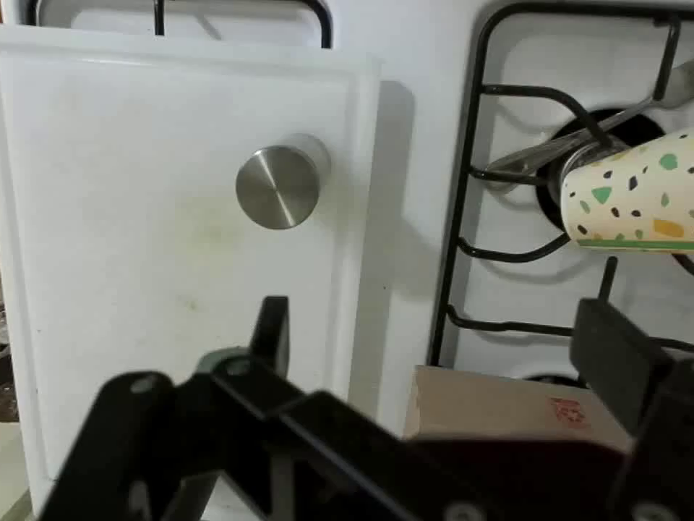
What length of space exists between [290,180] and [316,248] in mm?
115

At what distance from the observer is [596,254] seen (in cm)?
43.6

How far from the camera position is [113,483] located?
0.081m

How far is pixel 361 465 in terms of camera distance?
0.080 m

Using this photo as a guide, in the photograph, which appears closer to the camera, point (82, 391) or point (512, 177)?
point (512, 177)

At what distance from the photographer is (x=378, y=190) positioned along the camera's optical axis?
0.413 m

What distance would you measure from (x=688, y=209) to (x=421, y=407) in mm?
203

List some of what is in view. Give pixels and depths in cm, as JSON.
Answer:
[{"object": "edge facing cup", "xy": [664, 192], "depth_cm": 31.5}]

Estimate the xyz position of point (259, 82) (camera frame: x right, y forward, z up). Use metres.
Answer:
(-0.059, 0.354, 0.120)

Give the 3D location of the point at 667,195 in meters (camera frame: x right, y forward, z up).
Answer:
(0.185, 0.313, 0.038)

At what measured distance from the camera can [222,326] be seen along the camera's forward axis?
1.353 ft

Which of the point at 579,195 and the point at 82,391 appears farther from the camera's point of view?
the point at 82,391

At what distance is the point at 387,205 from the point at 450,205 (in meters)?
0.049

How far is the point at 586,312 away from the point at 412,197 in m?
0.268

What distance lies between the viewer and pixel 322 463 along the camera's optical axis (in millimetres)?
83

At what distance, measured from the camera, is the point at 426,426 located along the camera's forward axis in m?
0.353

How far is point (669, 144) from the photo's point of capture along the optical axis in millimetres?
321

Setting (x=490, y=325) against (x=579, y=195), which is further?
(x=490, y=325)
